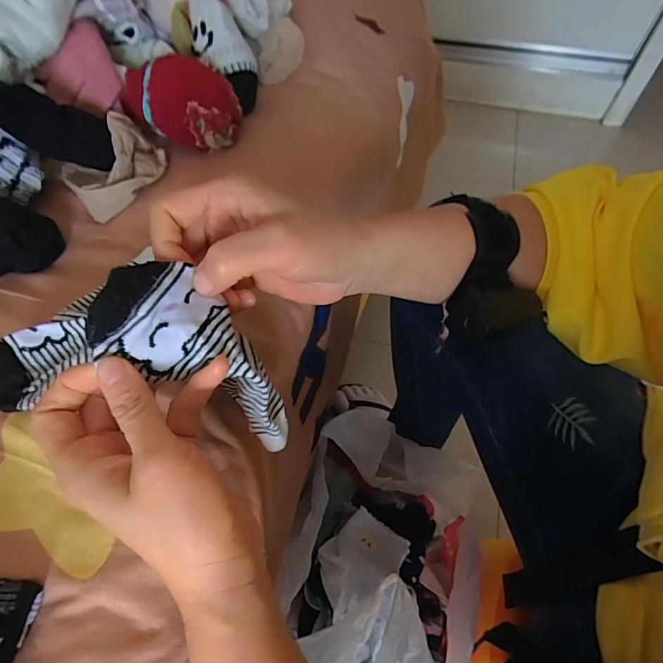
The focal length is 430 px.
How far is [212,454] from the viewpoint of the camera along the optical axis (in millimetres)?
271

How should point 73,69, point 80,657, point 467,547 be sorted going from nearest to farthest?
1. point 80,657
2. point 73,69
3. point 467,547

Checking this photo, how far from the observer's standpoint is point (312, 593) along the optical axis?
0.510 metres

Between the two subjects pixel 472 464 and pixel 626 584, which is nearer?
pixel 626 584

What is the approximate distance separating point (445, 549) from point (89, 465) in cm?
55.7

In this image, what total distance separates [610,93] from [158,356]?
168.0 cm

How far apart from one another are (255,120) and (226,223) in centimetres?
25.1

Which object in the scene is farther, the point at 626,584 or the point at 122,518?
the point at 626,584

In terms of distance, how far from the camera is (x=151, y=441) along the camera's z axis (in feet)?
0.591

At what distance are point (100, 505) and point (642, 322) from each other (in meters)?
0.365

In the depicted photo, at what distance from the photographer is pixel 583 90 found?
1432 millimetres

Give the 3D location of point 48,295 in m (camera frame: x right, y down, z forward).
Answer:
(-0.221, -0.027, 0.323)

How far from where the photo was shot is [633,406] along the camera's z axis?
41.0 cm

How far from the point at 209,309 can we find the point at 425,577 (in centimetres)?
51.8

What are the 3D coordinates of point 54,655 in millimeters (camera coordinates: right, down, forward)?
(-141, 165, 190)

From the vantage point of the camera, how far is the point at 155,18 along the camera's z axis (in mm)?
460

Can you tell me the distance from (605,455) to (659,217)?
0.217m

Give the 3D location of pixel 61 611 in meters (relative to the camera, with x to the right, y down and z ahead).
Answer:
(-0.144, 0.149, 0.202)

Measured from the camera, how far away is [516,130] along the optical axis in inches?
59.28

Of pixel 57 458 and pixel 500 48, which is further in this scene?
pixel 500 48

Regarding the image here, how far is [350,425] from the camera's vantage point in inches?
23.19

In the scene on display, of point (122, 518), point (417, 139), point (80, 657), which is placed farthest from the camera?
point (417, 139)

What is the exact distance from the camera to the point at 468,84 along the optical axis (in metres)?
1.379
